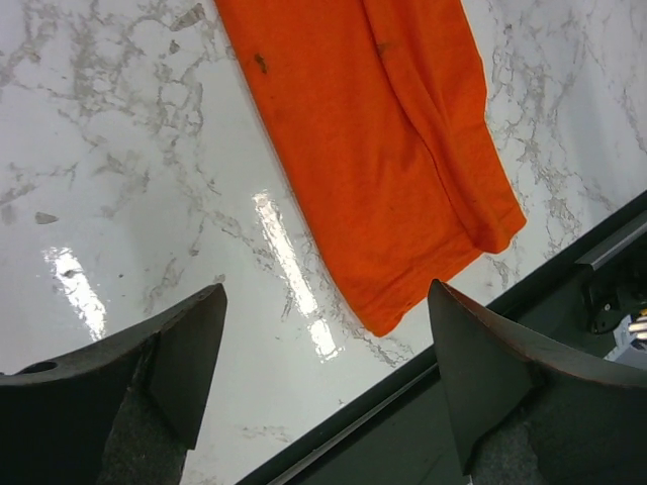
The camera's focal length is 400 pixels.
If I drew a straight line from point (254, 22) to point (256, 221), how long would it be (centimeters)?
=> Roughly 13.0 cm
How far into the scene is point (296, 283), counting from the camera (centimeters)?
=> Roughly 29.0 cm
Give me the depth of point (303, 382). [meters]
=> Roughly 0.299 m
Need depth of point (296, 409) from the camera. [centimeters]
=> Roughly 29.8 cm
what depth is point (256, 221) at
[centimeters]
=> Roughly 27.4 cm
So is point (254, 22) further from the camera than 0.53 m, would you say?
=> No
